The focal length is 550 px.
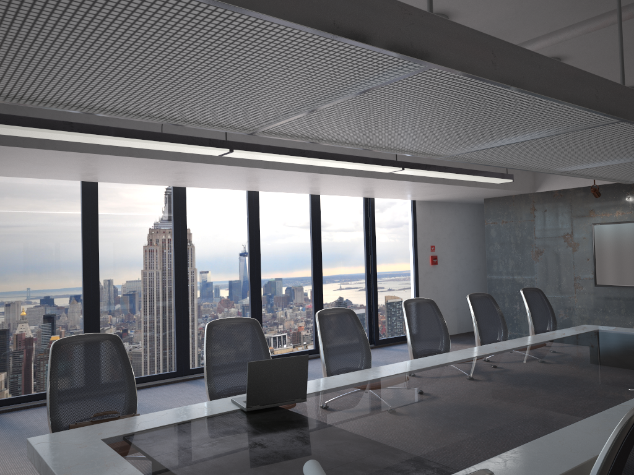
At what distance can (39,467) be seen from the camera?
2.42m

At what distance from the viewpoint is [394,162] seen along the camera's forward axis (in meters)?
5.59

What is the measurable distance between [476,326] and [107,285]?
4356mm

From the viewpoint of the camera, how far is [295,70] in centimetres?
214

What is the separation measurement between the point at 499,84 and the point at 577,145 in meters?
1.88

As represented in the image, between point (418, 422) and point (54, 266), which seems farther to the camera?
point (54, 266)

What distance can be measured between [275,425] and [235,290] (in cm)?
516

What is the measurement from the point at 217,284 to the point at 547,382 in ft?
16.6

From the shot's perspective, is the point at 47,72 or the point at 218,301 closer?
the point at 47,72

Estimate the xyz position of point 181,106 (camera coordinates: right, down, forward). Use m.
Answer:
(-0.64, -0.62, 2.58)

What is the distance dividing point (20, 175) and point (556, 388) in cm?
548

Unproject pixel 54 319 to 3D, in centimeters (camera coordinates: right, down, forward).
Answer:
(-304, 95, 634)

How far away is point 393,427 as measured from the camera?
2667mm

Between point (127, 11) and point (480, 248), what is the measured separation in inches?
410

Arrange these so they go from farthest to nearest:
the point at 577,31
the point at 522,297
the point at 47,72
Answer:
the point at 522,297 > the point at 577,31 > the point at 47,72

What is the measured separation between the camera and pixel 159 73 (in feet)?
6.99

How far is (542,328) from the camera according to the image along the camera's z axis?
235 inches

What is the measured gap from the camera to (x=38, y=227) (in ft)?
20.6

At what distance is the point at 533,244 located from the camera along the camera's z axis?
917 cm

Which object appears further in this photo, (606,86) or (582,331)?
(582,331)

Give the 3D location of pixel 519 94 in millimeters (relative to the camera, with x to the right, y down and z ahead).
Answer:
(941, -667, 2557)

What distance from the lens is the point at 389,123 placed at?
3.05 m

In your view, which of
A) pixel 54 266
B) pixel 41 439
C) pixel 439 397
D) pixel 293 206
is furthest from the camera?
pixel 293 206
